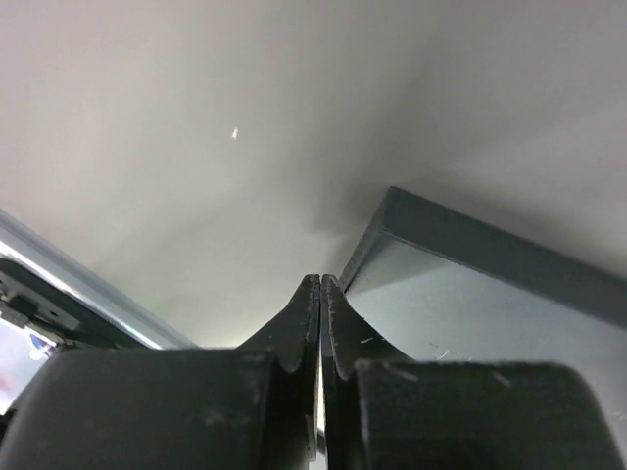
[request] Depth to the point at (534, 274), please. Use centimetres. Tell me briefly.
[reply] Around 12.6 cm.
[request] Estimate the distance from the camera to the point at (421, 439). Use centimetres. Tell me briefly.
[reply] Roughly 3.0 cm from the viewpoint.
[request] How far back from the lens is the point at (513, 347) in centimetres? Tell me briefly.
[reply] The camera is 14.1 cm from the point at (513, 347).
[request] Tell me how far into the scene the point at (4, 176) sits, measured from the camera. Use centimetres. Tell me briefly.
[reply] 19.2 cm, roughly.
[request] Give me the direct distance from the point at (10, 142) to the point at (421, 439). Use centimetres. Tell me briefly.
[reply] About 21.3 cm, straight-line.
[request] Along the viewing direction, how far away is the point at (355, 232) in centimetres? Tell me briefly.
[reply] Estimated at 15.5 cm.
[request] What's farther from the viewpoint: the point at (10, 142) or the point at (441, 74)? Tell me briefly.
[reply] The point at (10, 142) lies farther out.
